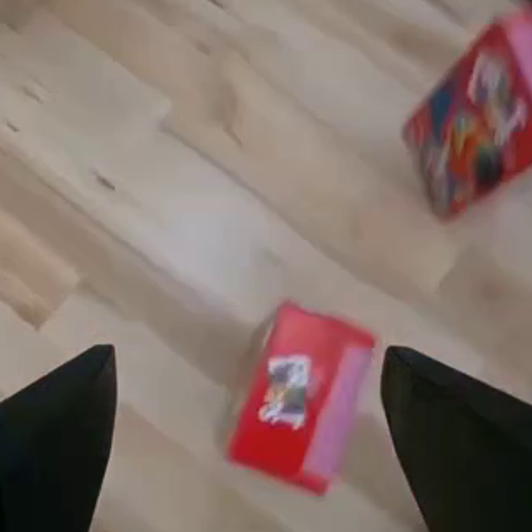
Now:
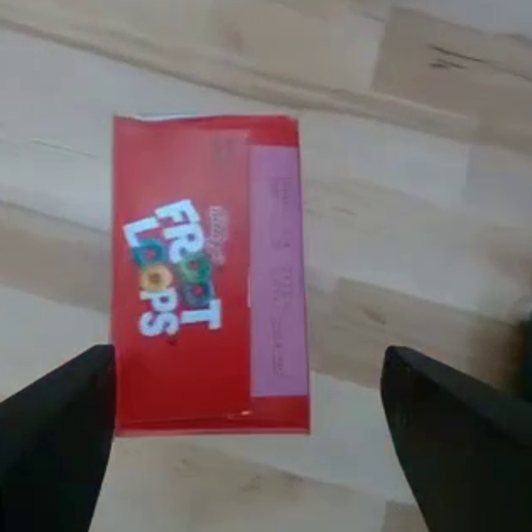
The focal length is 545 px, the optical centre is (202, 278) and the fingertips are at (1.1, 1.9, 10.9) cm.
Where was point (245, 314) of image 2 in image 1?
[313, 427]
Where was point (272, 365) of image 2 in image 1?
[317, 457]
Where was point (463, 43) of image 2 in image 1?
[510, 285]
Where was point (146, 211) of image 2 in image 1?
[283, 355]
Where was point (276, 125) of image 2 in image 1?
[364, 339]
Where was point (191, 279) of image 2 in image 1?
[293, 399]
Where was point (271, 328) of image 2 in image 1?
[324, 438]
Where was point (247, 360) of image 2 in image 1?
[310, 449]
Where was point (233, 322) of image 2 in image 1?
[306, 429]
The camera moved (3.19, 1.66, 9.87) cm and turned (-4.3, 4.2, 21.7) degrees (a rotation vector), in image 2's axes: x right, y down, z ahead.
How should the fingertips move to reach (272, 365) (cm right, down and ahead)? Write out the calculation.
Match in image 1: (317, 457)
Lens distortion: small
Without the rotation = (317, 457) rotated by (4.3, -4.2, -21.7) degrees = (323, 366)
Shift in x = 323 - 272 = 51 px
Pixels from centre = 323 - 202 = 121 px
Depth = (focal length × move right - pixels from centre × move ahead) / shift = (545 × 3.19 - 121 × 9.87) / 51 = (1738.55 - 1194.27) / 51 = 544.28 / 51 = 10.7 cm
Right of the camera = (x - centre x) × depth / focal length = (272 - 202) × 10.7 / 545 = 1.4 cm
Down from the camera = (y - centre y) × depth / focal length = (365 - 278) × 10.7 / 545 = 1.7 cm
From the fingertips = (right, down, depth) - fingertips = (1.4, 1.7, 10.7) - (1.1, 1.9, 10.9) = (0.3, -0.2, -0.2) cm
Between the fingers? yes
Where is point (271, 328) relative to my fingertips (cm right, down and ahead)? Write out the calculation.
Match in image 1: (324, 438)
Lens distortion: small
Without the rotation = (324, 438) rotated by (4.3, -4.2, -21.7) degrees = (323, 346)
Shift in x = 323 - 271 = 52 px
Pixels from centre = 323 - 202 = 121 px
Depth = (focal length × move right - pixels from centre × move ahead) / shift = (545 × 3.19 - 121 × 9.87) / 52 = (1738.55 - 1194.27) / 52 = 544.28 / 52 = 10.5 cm
Right of the camera = (x - centre x) × depth / focal length = (271 - 202) × 10.5 / 545 = 1.3 cm
Down from the camera = (y - centre y) × depth / focal length = (328 - 278) × 10.5 / 545 = 1.0 cm
From the fingertips = (right, down, depth) - fingertips = (1.3, 1.0, 10.5) - (1.1, 1.9, 10.9) = (0.2, -0.9, -0.4) cm
Between the fingers? yes
